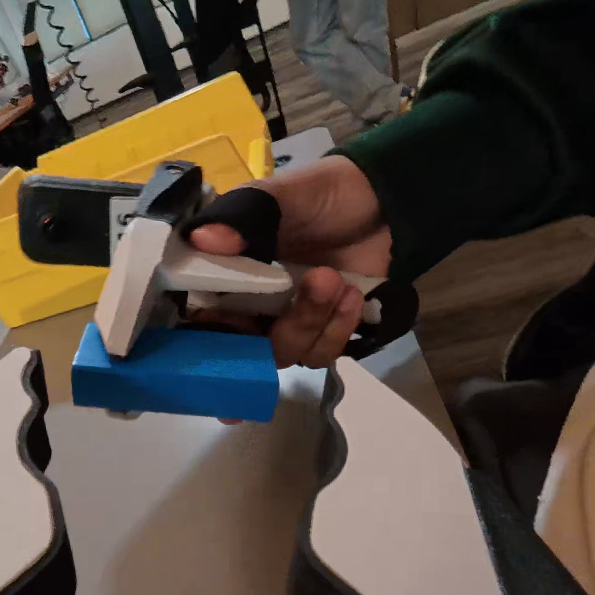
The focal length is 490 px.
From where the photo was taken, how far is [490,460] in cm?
30.3

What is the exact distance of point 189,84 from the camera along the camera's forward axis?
15.628 feet

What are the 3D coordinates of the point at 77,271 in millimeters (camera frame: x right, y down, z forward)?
(-196, -23, 416)

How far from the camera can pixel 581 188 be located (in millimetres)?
311

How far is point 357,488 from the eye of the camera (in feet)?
0.270

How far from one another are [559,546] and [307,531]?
220mm

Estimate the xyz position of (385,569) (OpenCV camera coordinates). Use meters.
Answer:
(0.012, 0.039, 0.068)

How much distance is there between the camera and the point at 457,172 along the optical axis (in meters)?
0.283

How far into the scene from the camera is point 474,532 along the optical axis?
3.04 inches

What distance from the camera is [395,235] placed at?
26.8cm

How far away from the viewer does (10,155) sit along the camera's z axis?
3.594 m

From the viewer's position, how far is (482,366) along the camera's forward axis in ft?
4.134

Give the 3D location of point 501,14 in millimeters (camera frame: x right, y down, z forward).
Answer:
(96, -138, 312)
